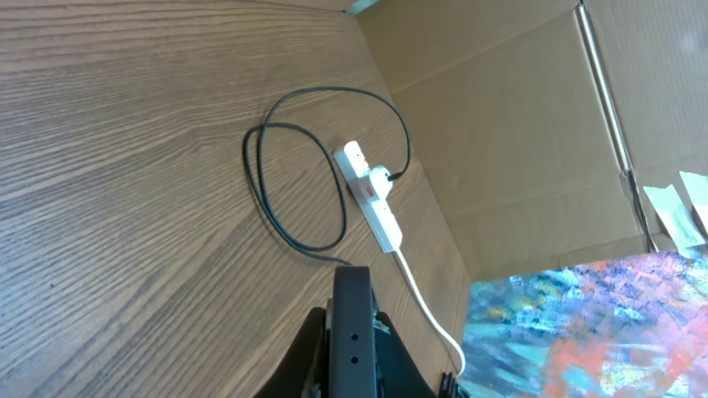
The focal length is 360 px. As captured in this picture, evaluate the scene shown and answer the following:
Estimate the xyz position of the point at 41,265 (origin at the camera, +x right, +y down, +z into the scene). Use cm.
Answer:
(-21.1, 4.5, 24.0)

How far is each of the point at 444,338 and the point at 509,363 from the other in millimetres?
547

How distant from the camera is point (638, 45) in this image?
0.71 metres

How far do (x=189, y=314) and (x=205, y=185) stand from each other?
0.13 metres

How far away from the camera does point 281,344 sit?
1.287ft

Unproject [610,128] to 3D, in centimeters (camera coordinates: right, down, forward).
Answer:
(56.0, -15.6, 78.2)

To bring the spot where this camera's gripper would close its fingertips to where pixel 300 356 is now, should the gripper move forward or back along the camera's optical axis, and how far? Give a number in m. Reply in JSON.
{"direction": "back", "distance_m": 0.028}

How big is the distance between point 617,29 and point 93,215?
3.033 ft

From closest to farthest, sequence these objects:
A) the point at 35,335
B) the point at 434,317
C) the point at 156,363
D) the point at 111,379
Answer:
the point at 35,335
the point at 111,379
the point at 156,363
the point at 434,317

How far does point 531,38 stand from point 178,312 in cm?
83.9

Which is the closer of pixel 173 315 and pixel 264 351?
pixel 173 315

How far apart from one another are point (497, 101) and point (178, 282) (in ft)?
2.58

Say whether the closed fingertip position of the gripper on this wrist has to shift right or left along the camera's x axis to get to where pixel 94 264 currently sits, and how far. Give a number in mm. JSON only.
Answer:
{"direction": "left", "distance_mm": 193}

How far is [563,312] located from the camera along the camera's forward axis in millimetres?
1027

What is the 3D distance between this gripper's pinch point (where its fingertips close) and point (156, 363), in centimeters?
26.1

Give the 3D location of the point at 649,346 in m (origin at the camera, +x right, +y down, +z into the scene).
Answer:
(0.800, 0.399, 0.966)

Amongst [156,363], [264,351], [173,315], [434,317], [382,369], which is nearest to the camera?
[382,369]

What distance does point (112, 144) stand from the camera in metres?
0.30

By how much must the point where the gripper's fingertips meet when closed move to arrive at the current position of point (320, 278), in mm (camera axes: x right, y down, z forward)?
(-45, 71, 385)

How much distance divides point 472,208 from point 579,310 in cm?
42.7

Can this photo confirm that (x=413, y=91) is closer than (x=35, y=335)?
No

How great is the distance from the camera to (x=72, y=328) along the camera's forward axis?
24.4cm

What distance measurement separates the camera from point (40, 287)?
23.6cm

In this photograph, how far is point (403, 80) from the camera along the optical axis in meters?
0.91

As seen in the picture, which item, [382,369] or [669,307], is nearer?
[382,369]

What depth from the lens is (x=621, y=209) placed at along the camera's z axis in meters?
0.83

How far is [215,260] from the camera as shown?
35.4cm
